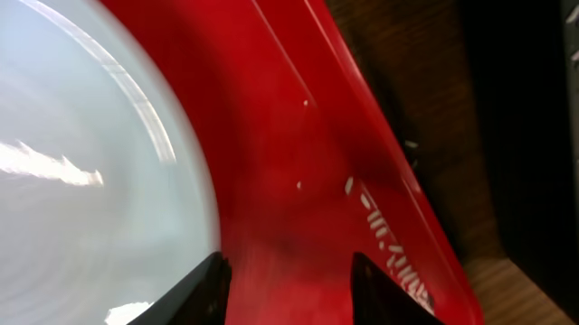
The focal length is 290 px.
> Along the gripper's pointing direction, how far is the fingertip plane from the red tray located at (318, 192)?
3cm
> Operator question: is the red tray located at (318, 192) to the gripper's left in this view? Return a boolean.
False
